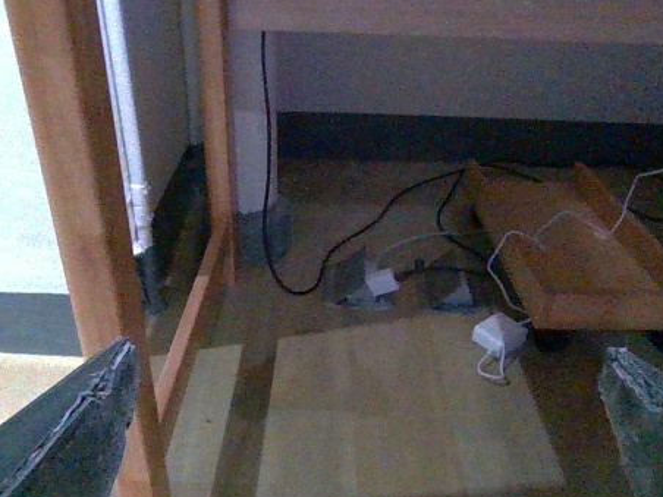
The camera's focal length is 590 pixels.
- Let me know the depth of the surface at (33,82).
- 34.2 cm
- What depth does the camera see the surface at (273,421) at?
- 76.8 cm
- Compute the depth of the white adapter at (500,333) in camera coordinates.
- 88.5 cm
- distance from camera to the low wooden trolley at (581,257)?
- 92.7 cm
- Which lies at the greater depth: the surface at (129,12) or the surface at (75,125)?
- The surface at (129,12)
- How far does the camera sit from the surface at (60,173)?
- 36.7 cm
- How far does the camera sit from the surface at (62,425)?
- 7.6 cm
